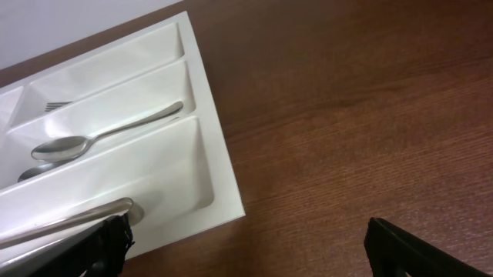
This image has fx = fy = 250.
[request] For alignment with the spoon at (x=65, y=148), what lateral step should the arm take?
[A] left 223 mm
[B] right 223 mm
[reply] A
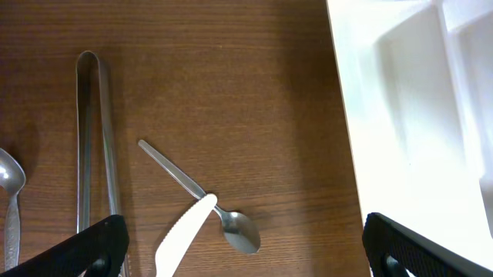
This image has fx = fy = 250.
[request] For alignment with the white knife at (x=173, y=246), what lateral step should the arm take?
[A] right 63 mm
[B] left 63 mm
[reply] B
